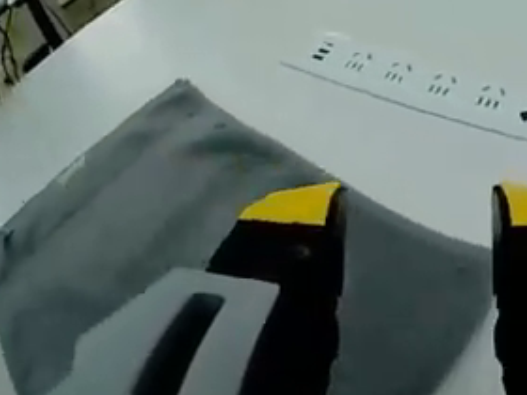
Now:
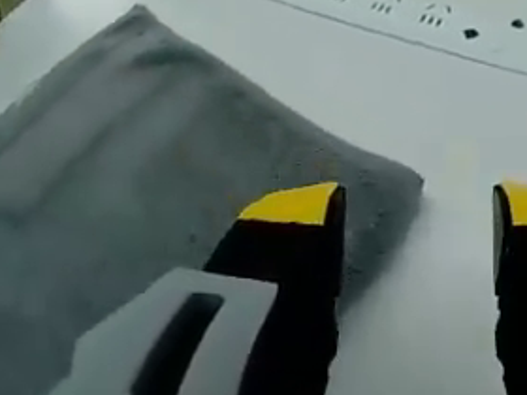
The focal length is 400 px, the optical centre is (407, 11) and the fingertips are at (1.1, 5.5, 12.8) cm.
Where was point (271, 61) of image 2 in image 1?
[335, 147]
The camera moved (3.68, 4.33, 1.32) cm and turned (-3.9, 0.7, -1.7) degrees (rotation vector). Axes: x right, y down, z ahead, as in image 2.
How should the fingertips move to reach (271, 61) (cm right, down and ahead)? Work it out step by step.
Match in image 1: (335, 147)
Lens distortion: small
With the camera's turn undone = (335, 147) rotated by (3.9, -0.7, 1.7) degrees = (328, 115)
Shift in x = 328 - 271 = 57 px
Pixels from centre = 328 - 407 = -79 px
Depth = (focal length * move right - pixels from centre * move ahead) / shift = (400 * 3.68 - (-79) * 1.32) / 57 = (1472 - (-104.28)) / 57 = 1576.28 / 57 = 27.7 cm
Right of the camera ~ -9.9 cm
Down from the camera ~ 3.6 cm
From the fingertips = (right, down, depth) - fingertips = (-9.9, 3.6, 27.7) - (1.1, 5.5, 12.8) = (-11.0, -1.9, 14.9) cm
Between the fingers? no
